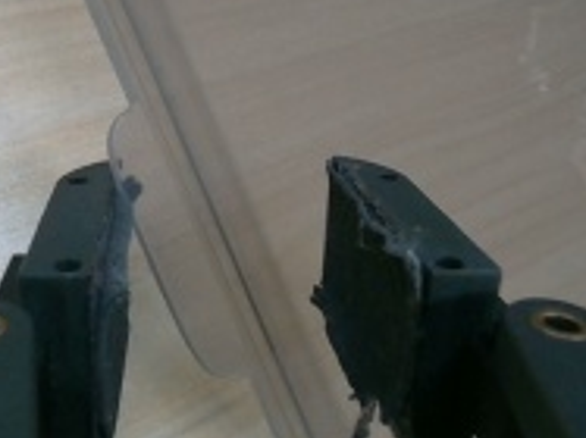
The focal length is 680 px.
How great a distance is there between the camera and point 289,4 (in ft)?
0.548

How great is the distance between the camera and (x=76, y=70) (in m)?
0.130

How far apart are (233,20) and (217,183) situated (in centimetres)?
4.8

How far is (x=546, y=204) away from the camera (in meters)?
0.195

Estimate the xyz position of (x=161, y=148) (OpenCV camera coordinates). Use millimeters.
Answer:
(-24, -13, 119)

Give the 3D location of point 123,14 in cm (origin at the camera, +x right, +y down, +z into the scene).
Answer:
(-3.4, -4.1, 13.0)

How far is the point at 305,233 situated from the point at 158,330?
0.041 meters

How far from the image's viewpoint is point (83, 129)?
0.401ft

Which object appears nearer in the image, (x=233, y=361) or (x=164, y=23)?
(x=233, y=361)

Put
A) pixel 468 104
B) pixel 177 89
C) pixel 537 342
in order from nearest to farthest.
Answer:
pixel 537 342
pixel 177 89
pixel 468 104

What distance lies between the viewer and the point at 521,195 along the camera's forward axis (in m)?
0.190

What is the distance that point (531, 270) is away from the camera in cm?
18.3

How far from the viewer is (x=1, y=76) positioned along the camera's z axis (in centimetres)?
12.1

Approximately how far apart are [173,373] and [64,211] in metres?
0.032

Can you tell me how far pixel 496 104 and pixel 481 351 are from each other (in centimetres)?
13.5

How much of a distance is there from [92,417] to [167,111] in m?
0.065

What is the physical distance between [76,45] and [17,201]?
0.119 ft

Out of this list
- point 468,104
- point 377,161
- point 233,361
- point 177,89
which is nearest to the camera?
point 233,361

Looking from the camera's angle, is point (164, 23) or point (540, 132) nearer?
point (164, 23)

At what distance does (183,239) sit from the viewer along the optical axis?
112mm

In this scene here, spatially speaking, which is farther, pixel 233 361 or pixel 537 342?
pixel 233 361

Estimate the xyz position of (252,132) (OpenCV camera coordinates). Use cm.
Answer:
(-0.9, -1.8, 14.0)

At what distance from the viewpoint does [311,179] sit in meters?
0.144
